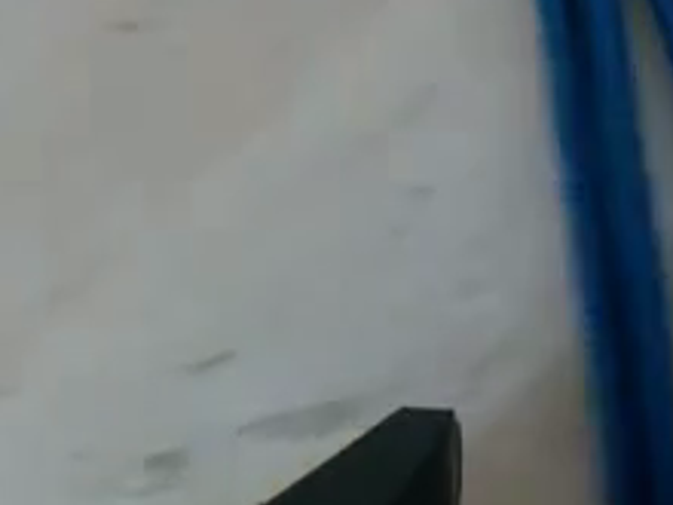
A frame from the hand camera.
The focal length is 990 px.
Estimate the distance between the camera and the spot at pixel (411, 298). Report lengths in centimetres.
roughly 11.2 cm
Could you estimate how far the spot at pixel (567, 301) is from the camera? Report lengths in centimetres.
roughly 10.7 cm
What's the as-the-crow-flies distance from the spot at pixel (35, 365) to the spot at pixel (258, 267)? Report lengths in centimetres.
roughly 2.8 cm
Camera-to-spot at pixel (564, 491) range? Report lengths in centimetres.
roughly 10.7 cm
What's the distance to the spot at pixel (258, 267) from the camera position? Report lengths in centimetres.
roughly 11.6 cm
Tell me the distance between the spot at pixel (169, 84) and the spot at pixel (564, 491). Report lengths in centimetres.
roughly 6.4 cm
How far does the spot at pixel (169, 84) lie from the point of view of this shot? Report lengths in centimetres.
roughly 12.0 cm
